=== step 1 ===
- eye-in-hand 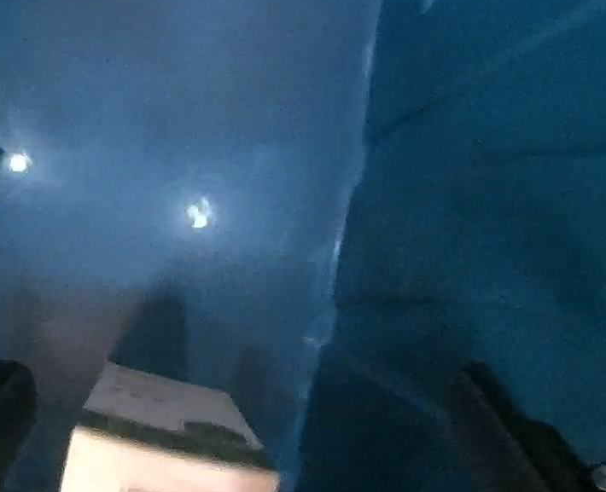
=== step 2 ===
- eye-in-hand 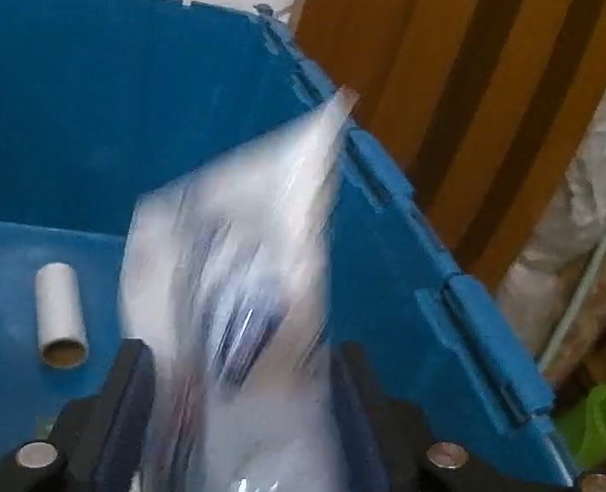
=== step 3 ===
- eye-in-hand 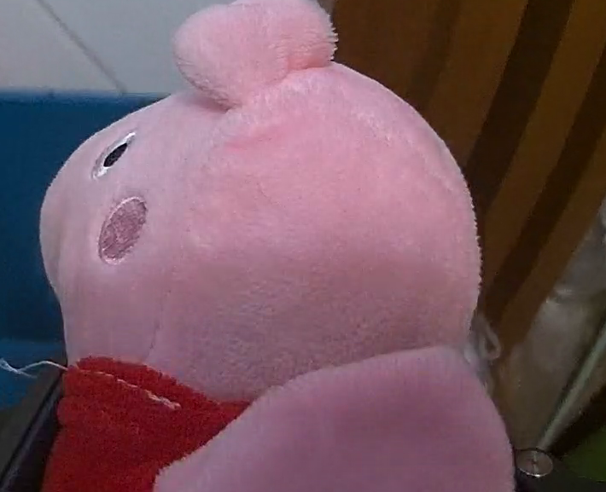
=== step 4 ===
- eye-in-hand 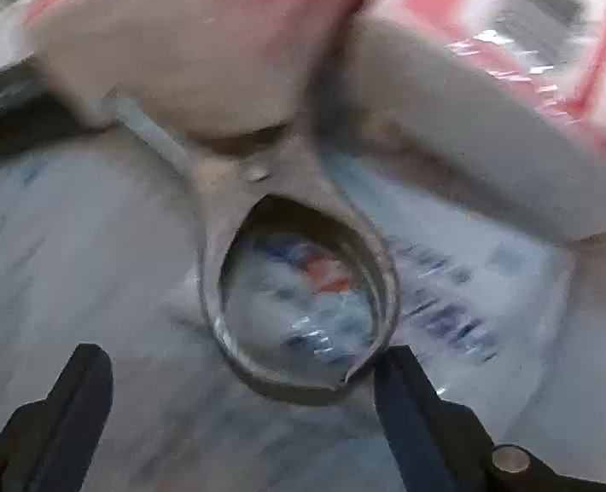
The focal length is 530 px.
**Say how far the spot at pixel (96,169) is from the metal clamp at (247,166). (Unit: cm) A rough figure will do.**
8 cm.

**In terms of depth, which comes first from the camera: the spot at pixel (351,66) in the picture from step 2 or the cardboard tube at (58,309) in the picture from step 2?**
The cardboard tube at (58,309) in the picture from step 2.

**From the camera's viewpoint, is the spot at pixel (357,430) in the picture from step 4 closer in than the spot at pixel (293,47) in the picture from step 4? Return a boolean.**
False

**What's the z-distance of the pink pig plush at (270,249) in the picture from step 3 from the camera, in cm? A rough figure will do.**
8 cm.

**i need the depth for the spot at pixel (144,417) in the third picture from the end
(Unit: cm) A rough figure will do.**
9 cm.

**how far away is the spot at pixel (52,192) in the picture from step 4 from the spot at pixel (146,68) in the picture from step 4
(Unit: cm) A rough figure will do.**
9 cm.

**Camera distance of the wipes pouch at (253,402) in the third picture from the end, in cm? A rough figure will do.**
9 cm.

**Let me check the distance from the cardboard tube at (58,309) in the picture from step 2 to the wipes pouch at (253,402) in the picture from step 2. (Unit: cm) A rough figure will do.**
41 cm.

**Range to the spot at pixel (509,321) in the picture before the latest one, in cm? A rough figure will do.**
84 cm.

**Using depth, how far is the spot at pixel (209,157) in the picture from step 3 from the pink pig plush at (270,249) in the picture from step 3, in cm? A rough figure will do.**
2 cm.

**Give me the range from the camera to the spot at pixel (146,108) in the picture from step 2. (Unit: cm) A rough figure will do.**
53 cm.

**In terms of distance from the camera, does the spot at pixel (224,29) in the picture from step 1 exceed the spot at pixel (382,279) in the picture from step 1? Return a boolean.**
True

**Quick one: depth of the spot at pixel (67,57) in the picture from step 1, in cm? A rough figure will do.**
30 cm.

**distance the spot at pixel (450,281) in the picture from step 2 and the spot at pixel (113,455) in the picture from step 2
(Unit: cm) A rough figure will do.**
14 cm.

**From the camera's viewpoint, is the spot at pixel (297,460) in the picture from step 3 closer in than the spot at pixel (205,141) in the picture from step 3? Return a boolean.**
True

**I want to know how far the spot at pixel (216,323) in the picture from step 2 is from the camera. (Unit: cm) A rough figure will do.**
10 cm.

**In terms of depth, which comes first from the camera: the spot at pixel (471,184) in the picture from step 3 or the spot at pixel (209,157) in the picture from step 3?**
The spot at pixel (209,157) in the picture from step 3.

